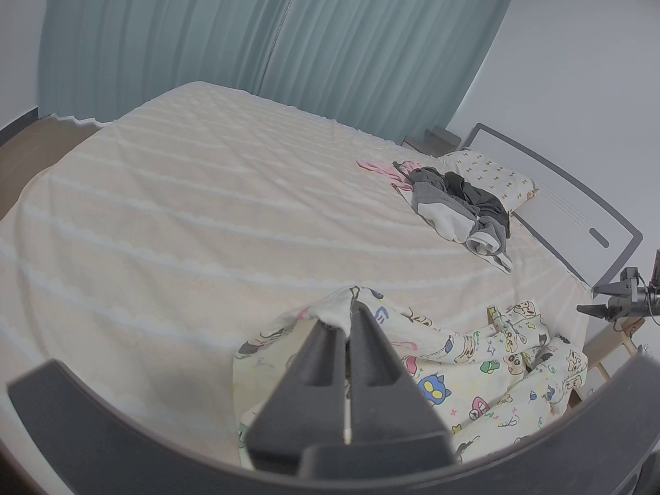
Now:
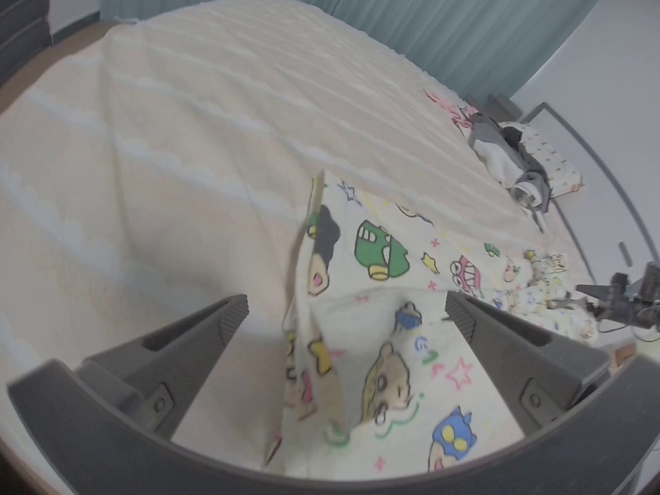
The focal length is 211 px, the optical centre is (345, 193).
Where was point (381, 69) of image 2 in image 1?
[308, 157]
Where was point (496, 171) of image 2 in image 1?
[446, 232]
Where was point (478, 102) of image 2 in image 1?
[417, 141]
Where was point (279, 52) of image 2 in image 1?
[186, 188]
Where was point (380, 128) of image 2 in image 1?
[304, 259]
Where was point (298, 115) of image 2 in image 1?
[206, 292]
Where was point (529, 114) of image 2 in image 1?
[467, 138]
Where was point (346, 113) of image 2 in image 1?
[263, 258]
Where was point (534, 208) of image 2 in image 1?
[494, 253]
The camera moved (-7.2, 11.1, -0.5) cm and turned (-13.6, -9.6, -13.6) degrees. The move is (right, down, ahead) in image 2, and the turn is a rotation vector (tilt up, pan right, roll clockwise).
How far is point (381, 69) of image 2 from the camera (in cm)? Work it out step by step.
Same point in image 1: (308, 157)
Lens distortion: too large to triangulate
Estimated depth ≈ 54.8 cm
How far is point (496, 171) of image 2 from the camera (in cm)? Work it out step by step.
Same point in image 1: (446, 232)
Lens distortion: too large to triangulate
Estimated depth ≈ 48.7 cm
